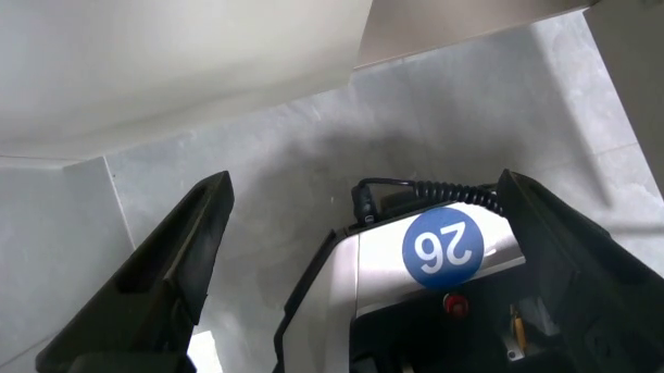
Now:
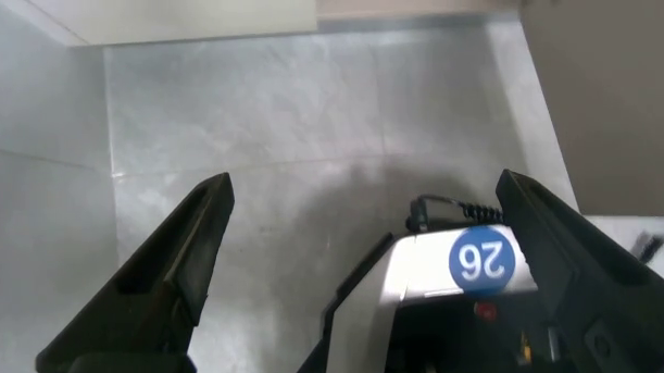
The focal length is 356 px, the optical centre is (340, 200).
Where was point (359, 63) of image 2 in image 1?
[393, 100]
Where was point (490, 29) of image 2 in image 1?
[539, 25]
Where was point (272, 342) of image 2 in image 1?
out of view
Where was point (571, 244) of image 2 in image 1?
on the gripper
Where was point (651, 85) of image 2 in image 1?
out of view
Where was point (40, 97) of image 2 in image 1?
[51, 249]
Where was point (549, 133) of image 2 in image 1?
[619, 134]
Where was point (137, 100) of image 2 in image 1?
[150, 195]
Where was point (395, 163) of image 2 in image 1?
hidden
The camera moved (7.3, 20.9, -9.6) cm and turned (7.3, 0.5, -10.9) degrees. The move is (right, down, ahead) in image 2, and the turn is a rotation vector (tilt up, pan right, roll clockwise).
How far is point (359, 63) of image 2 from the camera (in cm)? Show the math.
Same point in image 1: (393, 100)
Lens distortion: small
With the camera's turn undone = (393, 100) rotated by (-7.3, -0.5, 10.9) degrees = (402, 158)
Shift in y = 158 - 63 = 95 px
Pixels from centre = 158 - 200 = -42 px
Depth = (focal length * move down - pixels from centre * move ahead) / shift = (356 * 20.9 - (-42) * (-9.6)) / 95 = (7440.4 - 403.2) / 95 = 7037.2 / 95 = 74.1 cm
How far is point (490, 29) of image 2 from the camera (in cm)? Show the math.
Same point in image 1: (539, 25)
Lens distortion: small
With the camera's turn undone = (539, 25) rotated by (-7.3, -0.5, 10.9) degrees = (550, 116)
Shift in y = 116 - 29 = 87 px
Pixels from centre = 116 - 200 = -84 px
Depth = (focal length * move down - pixels from centre * move ahead) / shift = (356 * 20.9 - (-84) * (-9.6)) / 87 = (7440.4 - 806.4) / 87 = 6634 / 87 = 76.3 cm
